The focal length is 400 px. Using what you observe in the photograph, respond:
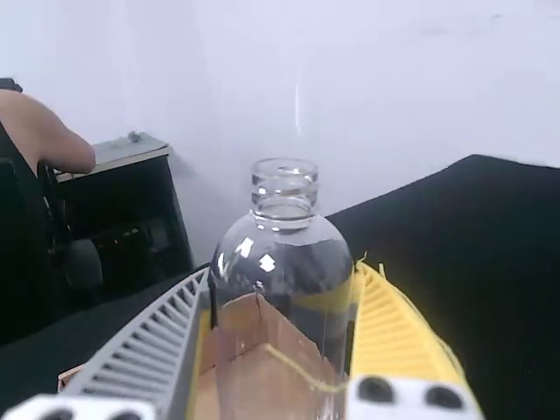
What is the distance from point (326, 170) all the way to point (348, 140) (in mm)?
126

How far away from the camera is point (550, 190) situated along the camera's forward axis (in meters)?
0.576

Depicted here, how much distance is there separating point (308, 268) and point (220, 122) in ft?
4.457

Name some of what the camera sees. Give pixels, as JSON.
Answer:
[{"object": "clear plastic bottle", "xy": [283, 263]}]

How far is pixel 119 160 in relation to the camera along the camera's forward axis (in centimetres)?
141.4

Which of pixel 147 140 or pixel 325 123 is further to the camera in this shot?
pixel 147 140

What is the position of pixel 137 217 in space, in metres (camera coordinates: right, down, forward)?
(-0.518, 0.048, 1.558)

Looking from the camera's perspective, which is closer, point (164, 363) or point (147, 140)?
point (164, 363)

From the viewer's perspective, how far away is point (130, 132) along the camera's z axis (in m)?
1.624

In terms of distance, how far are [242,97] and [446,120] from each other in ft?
2.279

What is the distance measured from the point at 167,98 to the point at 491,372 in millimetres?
1510

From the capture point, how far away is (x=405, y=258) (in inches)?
18.58

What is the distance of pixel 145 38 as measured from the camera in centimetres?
155.2

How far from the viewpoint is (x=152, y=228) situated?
159.4cm

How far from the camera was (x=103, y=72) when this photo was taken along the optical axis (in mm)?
1527

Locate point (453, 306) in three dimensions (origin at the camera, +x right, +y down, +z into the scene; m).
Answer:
(0.172, 0.095, 0.376)

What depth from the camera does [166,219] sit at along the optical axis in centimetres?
160.3

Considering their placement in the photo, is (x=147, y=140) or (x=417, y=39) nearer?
(x=417, y=39)
